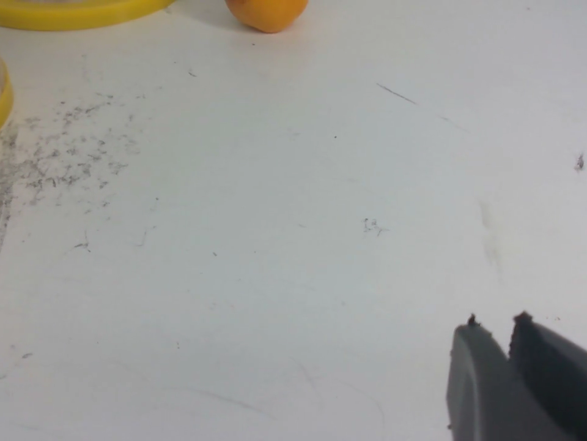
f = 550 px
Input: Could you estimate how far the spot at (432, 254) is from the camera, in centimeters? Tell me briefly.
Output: The depth of the spot at (432, 254) is 27.5 cm.
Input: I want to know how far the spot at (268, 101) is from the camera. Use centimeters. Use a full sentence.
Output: The estimated depth of the spot at (268, 101) from the camera is 37.2 cm.
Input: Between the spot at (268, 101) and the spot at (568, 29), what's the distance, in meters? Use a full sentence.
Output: In the real scene, the spot at (268, 101) and the spot at (568, 29) are separated by 0.250 m, point to point.
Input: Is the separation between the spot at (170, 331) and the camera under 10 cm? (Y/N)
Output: N
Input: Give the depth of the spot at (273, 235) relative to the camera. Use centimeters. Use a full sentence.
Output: The spot at (273, 235) has a depth from the camera of 28.4 cm.
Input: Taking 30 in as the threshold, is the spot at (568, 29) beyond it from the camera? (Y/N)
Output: N
